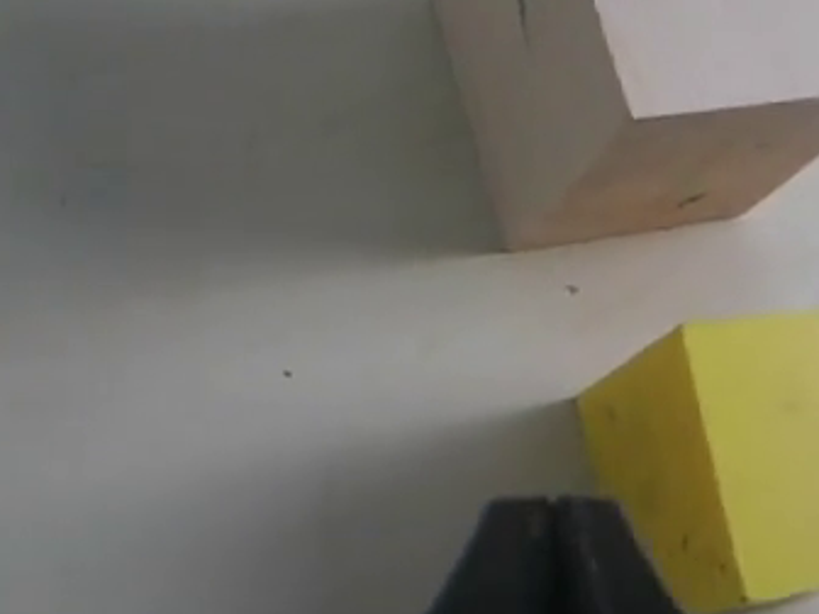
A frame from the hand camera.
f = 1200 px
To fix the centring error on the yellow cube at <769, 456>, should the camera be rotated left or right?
Right.
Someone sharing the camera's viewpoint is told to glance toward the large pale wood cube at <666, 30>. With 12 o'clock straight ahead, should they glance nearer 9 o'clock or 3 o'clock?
3 o'clock.
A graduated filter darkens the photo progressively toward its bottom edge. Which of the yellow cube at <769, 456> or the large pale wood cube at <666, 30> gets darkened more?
The yellow cube.
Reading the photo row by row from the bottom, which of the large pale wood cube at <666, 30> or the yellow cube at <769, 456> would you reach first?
The yellow cube.
